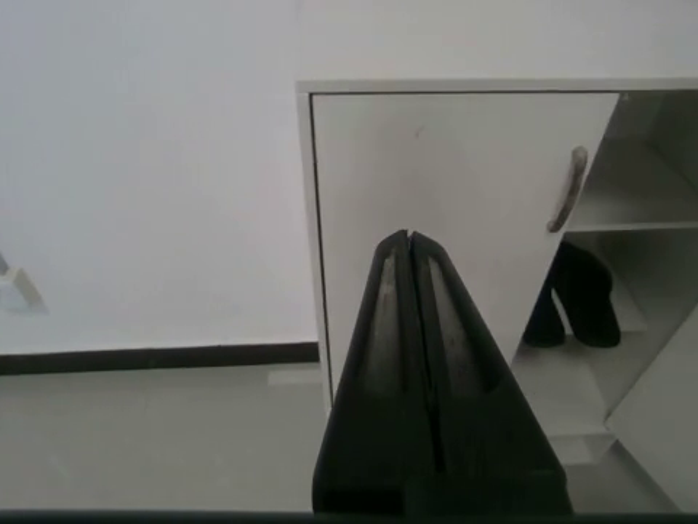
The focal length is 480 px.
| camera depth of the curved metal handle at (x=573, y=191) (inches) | 18.1 |
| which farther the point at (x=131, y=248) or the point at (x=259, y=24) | point at (x=131, y=248) |
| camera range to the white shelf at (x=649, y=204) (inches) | 25.6 |
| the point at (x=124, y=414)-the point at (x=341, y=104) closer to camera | point at (x=341, y=104) |
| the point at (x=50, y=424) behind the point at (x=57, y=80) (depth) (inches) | 15.6 |
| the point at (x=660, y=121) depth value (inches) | 29.8 |
